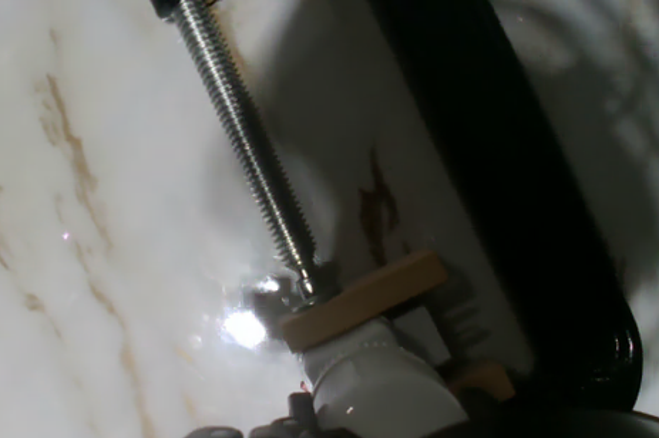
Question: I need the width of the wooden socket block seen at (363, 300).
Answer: Approx. 0.6 in.

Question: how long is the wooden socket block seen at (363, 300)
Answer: Approx. 2.7 in.

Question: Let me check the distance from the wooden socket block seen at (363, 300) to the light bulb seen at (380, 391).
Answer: Approx. 2.6 in.

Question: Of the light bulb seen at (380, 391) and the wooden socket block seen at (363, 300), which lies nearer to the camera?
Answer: The light bulb.

